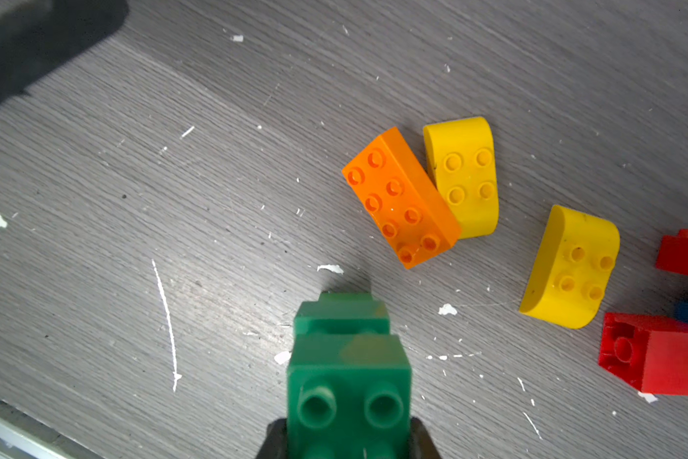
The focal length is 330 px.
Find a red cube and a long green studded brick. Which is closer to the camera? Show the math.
Red cube: pixel (661, 354), depth ≈ 17.1 cm
Long green studded brick: pixel (349, 370), depth ≈ 7.8 cm
Depths: 7.8 < 17.1
Closer to the camera: long green studded brick
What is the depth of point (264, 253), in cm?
20.1
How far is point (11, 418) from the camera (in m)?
0.216
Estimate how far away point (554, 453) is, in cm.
21.1
